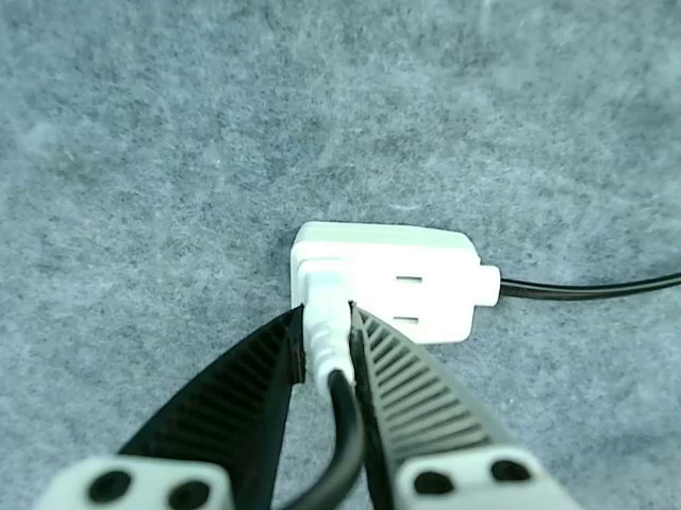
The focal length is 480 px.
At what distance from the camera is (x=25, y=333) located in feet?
0.46

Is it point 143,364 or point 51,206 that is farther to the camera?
point 143,364

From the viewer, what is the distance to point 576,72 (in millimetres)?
86

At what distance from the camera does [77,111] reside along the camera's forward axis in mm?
101

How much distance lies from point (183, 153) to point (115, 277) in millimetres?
43

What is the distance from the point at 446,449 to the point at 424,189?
0.168 feet

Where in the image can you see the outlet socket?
(404, 281)

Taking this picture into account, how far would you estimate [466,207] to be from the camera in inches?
4.06

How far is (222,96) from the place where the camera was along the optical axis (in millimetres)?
96

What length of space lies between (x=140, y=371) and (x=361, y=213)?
0.09 meters

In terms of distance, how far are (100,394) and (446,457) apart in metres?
0.12

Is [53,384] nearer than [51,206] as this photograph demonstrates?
No

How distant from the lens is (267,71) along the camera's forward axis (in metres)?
0.09

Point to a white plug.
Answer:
(321, 320)

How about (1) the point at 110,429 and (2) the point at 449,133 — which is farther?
(1) the point at 110,429

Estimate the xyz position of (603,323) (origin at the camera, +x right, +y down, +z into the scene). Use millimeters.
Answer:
(63, 16, 115)

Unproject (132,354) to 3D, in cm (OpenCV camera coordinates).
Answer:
(-6.1, 2.9, 14.1)

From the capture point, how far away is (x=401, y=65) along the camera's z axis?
0.09 meters

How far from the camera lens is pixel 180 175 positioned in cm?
10.7
